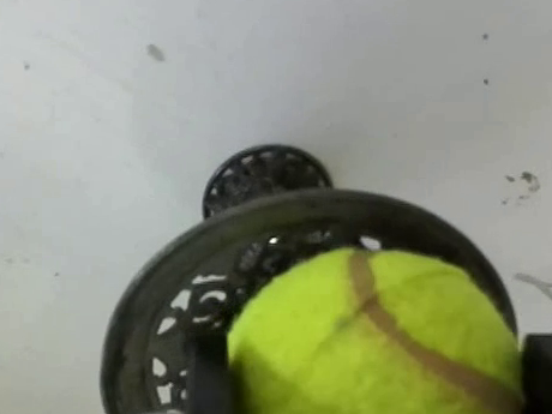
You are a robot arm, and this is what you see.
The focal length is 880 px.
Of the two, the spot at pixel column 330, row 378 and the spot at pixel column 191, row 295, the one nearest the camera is the spot at pixel column 330, row 378.
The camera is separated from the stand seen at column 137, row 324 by 18.7 centimetres.
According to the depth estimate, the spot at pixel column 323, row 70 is 25.4 centimetres from the camera.
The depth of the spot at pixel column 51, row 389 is 29.5 centimetres.
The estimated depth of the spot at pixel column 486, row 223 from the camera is 28.4 centimetres.
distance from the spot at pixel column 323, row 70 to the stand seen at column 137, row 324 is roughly 10.2 centimetres
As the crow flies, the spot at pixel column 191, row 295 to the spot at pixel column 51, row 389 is 13.0 centimetres.
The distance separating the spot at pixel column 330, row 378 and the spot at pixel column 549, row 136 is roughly 15.0 centimetres.
